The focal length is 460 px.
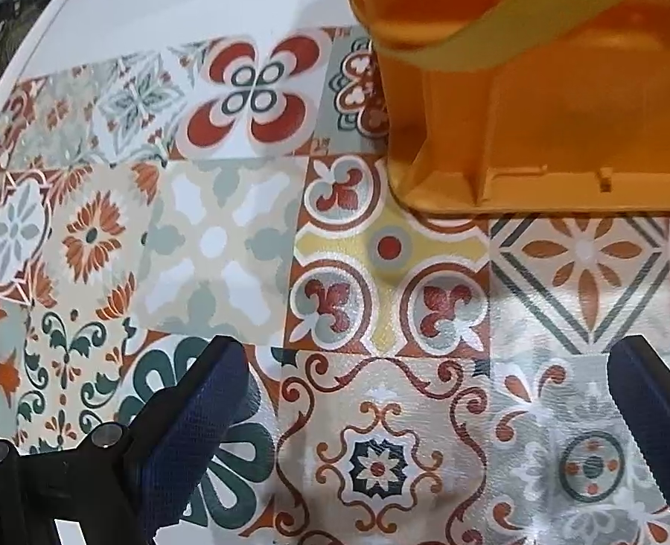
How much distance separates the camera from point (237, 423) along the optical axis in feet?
0.666

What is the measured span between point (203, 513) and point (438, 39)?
0.218 meters

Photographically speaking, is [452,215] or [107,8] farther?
[107,8]

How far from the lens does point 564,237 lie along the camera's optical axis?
0.193 m

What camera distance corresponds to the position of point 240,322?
8.59 inches

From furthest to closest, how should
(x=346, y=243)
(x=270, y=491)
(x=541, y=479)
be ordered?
(x=346, y=243) > (x=270, y=491) > (x=541, y=479)

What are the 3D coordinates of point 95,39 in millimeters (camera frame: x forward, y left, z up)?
(332, 226, 193)

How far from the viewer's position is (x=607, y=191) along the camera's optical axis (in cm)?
17.8

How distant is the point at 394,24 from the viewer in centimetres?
10.4

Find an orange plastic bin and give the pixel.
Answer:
[642, 27]

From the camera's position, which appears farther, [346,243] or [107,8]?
[107,8]

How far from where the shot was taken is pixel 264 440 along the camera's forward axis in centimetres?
19.8

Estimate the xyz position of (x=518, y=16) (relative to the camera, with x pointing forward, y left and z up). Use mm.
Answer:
(84, -39, 57)

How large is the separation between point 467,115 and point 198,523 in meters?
0.217

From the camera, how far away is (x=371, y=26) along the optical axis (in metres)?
0.107

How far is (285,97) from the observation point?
0.254 meters

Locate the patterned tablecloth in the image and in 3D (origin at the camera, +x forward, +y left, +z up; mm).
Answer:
[211,243], at (235, 66, 14)

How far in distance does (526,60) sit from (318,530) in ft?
0.654

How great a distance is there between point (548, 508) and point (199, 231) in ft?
0.705
